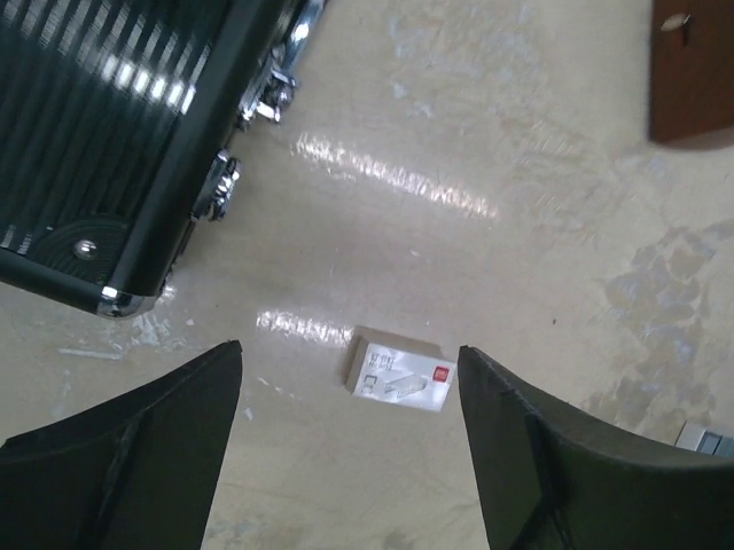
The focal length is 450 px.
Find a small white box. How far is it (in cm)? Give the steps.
Position in the image: (396, 369)
Endpoints: (354, 360), (450, 381)
Apparent size = √((450 − 354)² + (381 − 360)²) = 98 px
Physical size ≈ 5.6 cm
Depth = focal length × physical size / apparent size = 450 × 5.6 / 98 = 25.7 cm
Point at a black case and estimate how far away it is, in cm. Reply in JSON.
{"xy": [120, 92], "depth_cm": 14.1}
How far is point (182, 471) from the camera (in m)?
0.099
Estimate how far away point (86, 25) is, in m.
0.134
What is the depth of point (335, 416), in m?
0.253
